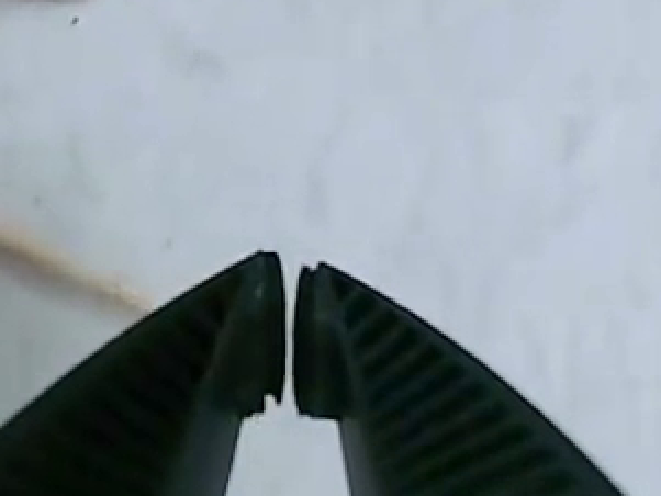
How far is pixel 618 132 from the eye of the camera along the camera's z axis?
0.240 meters

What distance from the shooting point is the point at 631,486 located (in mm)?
213

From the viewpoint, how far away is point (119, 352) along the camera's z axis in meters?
0.115

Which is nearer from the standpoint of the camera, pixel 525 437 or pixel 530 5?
pixel 525 437

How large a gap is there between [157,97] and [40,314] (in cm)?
5.5

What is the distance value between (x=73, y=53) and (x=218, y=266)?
6.1cm

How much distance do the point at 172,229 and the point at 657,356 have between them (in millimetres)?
112

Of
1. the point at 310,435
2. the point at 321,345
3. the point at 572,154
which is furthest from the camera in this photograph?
the point at 572,154

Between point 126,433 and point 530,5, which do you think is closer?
point 126,433

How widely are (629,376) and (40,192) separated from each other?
135mm

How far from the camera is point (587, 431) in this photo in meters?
0.216

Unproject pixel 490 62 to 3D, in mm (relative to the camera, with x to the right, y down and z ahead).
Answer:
(40, -46, 242)

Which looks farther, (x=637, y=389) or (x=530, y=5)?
(x=530, y=5)

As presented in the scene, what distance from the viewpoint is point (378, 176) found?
228mm

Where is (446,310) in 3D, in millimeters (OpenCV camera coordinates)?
(26, 14, 220)

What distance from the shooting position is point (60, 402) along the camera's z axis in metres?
0.106

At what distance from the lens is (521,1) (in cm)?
24.9

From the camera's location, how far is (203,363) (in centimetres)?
11.4

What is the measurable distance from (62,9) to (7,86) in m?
0.023

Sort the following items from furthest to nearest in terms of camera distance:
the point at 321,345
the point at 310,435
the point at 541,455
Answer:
the point at 310,435, the point at 321,345, the point at 541,455

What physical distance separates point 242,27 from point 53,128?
0.050 m

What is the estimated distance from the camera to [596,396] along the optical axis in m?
0.219

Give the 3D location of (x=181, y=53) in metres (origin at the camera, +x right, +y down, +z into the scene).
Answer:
(-0.035, -0.046, 0.231)
